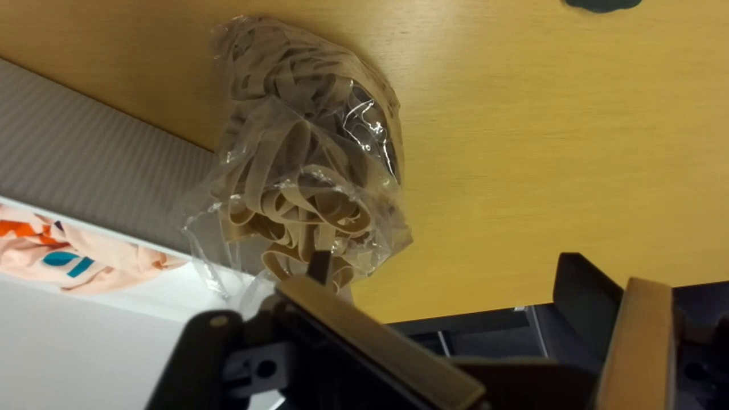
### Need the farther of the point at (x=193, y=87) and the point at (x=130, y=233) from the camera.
the point at (x=193, y=87)

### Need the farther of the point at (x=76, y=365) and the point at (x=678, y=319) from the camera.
the point at (x=76, y=365)

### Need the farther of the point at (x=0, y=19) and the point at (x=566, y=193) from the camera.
the point at (x=566, y=193)

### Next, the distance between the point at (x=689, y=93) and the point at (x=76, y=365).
around 772 mm

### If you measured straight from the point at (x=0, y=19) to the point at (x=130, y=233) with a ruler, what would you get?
around 210 mm

